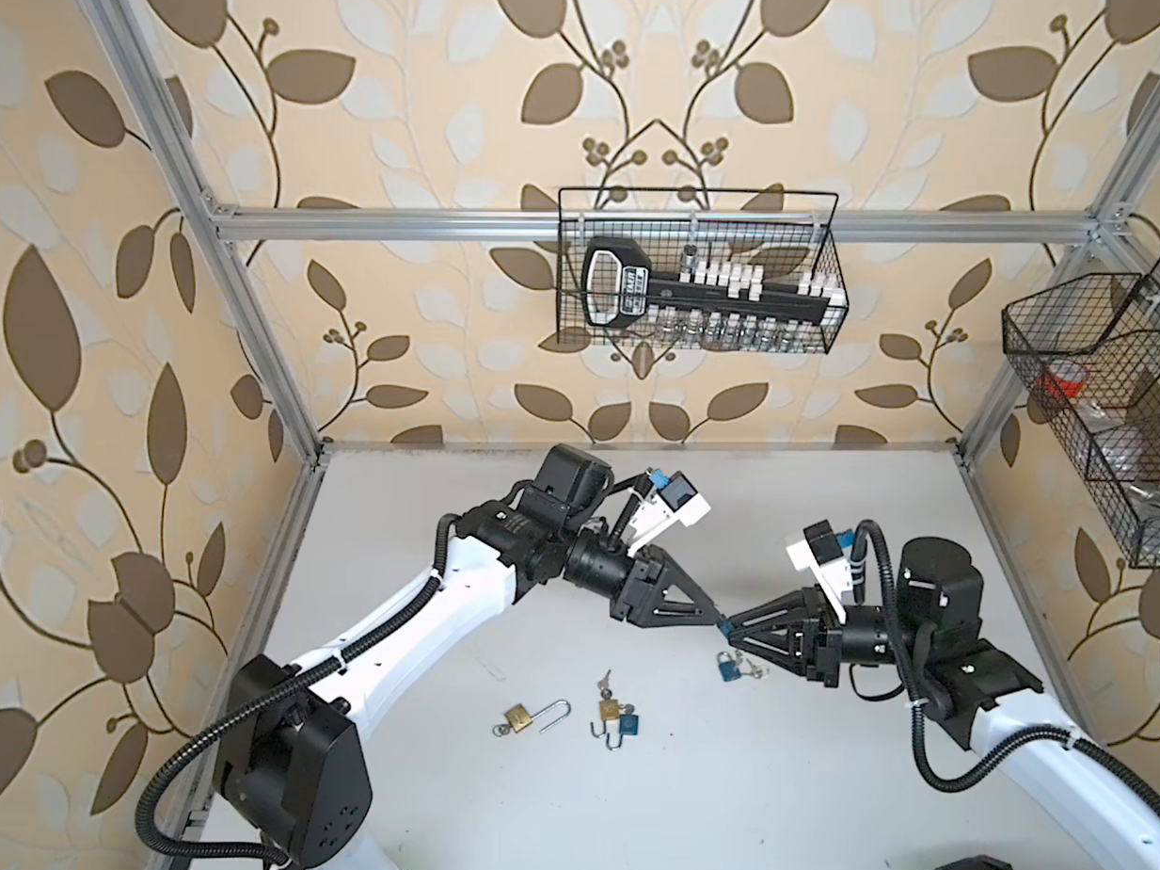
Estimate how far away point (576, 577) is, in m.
0.664
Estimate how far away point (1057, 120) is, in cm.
85.1
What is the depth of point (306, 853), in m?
0.451
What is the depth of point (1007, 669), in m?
0.590
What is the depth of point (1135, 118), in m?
0.844
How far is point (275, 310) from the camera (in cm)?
106.2
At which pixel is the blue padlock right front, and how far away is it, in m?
(727, 670), 0.953 m
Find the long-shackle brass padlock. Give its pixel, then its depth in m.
(517, 717), 0.910 m
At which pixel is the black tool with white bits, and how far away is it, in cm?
(622, 289), 86.3 cm
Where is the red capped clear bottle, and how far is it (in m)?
(1064, 378), 0.891 m
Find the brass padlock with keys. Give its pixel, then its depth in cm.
(609, 708), 91.7 cm
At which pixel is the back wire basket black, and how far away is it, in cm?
(786, 233), 92.5 cm
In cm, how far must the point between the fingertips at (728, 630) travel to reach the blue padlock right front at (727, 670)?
27.3
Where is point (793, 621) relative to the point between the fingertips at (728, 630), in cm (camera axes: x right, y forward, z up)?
5.3, -4.5, 1.5
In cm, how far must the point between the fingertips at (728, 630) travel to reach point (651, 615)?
9.4
